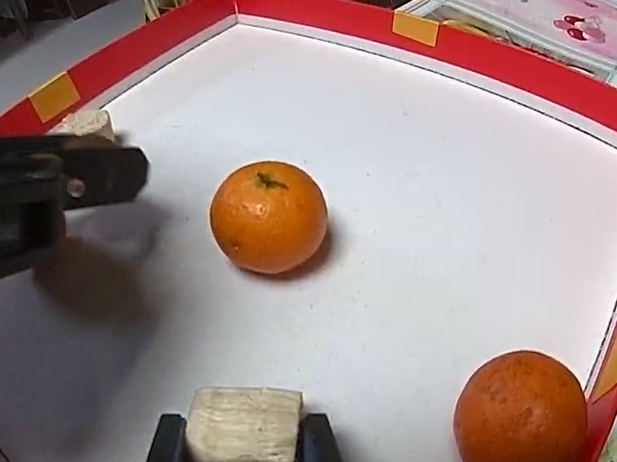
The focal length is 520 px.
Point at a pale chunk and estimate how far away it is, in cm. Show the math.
Position in the image: (238, 429)
Endpoints: (186, 439), (297, 441)
Size in pixels = sqrt((297 - 186)^2 + (441 - 439)^2) = 111 px
Physical size: about 2.5 cm
Distance = focal length * physical size / size in pixels = 520 * 2.5 / 111 = 11.7 cm
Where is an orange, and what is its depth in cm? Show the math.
Position in the image: (267, 214)
Endpoints: (215, 239), (322, 196)
Size in pixels = sqrt((322 - 215)^2 + (239 - 196)^2) = 115 px
Physical size: about 3.4 cm
Distance = focal length * physical size / size in pixels = 520 * 3.4 / 115 = 15.4 cm
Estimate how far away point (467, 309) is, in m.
0.145
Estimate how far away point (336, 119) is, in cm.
21.1
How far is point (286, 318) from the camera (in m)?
0.153
